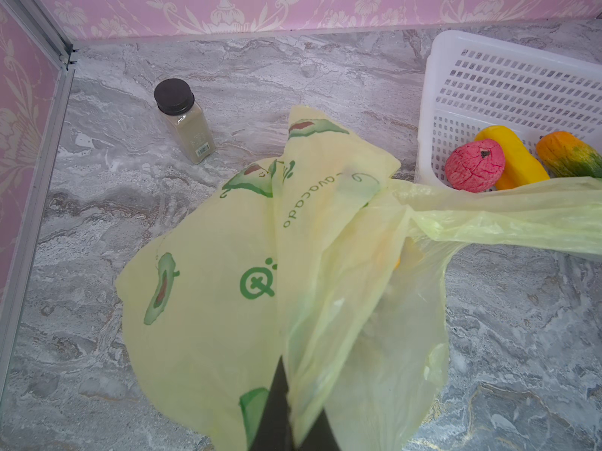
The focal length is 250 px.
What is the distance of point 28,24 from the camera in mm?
413

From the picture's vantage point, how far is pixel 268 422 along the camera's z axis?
2.53 inches

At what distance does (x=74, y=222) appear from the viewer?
340 mm

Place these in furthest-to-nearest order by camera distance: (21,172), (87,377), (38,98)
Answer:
(38,98) > (21,172) > (87,377)

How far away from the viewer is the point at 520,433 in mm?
300

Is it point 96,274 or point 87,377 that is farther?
point 96,274

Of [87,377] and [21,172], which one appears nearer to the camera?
[87,377]

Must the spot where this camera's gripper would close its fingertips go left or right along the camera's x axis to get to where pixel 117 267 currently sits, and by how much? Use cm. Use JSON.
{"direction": "left", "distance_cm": 23.7}

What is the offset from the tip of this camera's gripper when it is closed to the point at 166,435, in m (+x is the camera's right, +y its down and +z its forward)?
(-0.142, 0.161, 0.176)

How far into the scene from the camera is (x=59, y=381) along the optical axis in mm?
279

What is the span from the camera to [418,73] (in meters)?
0.48

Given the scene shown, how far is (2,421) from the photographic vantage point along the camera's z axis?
263 millimetres

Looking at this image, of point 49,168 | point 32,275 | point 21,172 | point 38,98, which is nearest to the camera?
point 32,275

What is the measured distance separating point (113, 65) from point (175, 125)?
0.885 ft

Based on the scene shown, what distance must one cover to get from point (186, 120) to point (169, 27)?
1.045 ft

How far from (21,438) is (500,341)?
1.823 feet

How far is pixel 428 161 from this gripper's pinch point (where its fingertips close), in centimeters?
27.5

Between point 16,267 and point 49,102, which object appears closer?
point 16,267

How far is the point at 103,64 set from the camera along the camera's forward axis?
43.8 centimetres

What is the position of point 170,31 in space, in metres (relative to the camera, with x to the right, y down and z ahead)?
(-0.259, -0.359, 0.488)

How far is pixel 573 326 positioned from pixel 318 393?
455 millimetres

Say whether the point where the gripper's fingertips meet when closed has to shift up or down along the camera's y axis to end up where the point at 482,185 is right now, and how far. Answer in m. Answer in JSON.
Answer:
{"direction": "up", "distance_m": 0.102}

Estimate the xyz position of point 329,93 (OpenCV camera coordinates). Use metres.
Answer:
(0.049, -0.220, 0.450)

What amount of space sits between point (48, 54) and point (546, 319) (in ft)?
2.97

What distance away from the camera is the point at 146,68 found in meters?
0.44

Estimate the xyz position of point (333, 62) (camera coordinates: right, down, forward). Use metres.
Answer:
(0.060, -0.288, 0.476)

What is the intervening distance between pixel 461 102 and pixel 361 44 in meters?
0.22
